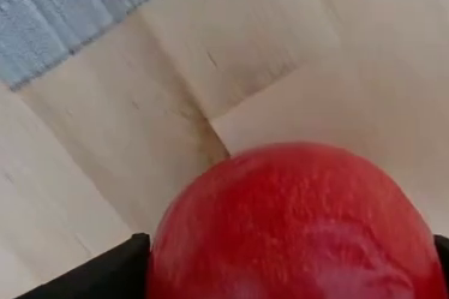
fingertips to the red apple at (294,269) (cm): 4
